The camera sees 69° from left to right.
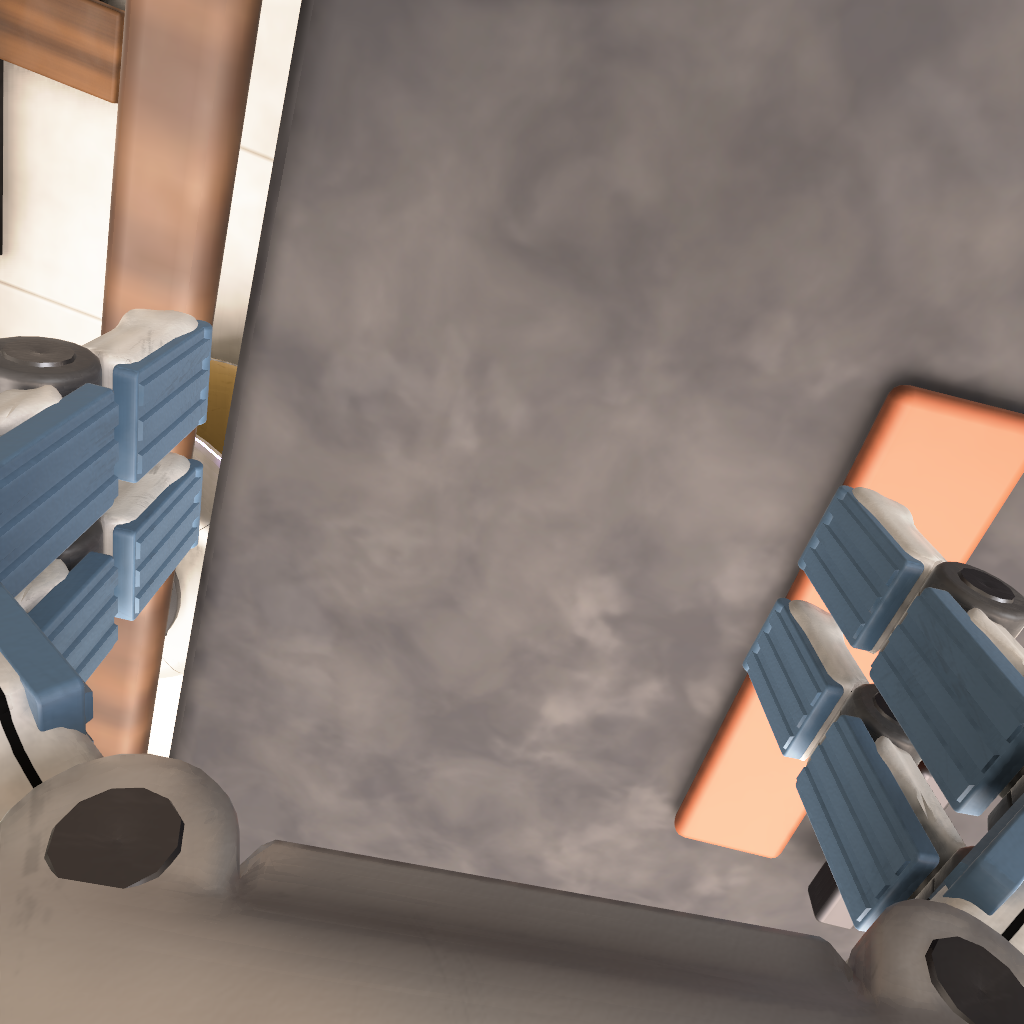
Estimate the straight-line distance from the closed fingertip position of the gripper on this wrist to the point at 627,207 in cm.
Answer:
12.2

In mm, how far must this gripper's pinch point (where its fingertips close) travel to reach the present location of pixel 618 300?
115

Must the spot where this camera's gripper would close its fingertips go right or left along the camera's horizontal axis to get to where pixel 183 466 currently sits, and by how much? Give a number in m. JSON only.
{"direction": "left", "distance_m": 0.061}

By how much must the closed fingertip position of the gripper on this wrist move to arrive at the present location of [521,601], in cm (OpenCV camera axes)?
(0.4, 3.6, 14.6)

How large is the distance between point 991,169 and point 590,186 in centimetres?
11.2

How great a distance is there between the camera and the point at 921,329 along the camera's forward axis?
0.753 ft

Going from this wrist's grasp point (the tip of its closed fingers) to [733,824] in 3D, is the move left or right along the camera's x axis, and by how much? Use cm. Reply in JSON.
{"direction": "right", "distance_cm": 9.8}

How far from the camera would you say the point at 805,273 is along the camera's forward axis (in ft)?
0.74

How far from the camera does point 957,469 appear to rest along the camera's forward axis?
0.24 meters

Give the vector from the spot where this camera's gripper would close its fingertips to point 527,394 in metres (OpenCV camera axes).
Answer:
(0.006, -0.040, 0.105)

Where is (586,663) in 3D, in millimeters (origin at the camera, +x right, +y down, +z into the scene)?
(31, 63, 307)

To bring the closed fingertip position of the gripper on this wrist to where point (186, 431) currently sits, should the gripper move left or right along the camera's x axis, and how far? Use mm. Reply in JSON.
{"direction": "left", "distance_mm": 56}

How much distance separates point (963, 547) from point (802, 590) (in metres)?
0.05

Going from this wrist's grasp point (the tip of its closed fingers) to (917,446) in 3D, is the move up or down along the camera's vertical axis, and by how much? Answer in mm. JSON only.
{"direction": "up", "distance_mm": 21}

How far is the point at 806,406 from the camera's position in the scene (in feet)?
0.80

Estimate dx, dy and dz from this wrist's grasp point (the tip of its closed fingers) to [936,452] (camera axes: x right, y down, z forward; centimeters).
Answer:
(13.6, -1.9, 8.7)

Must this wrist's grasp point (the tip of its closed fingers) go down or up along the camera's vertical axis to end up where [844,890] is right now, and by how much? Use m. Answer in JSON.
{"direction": "down", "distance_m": 0.060}

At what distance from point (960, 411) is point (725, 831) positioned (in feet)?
0.67

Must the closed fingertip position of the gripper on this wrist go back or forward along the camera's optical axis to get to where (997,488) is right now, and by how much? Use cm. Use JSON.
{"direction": "forward", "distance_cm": 9.0}

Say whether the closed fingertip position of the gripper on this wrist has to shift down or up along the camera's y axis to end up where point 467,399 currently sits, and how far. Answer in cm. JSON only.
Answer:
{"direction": "up", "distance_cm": 3.9}
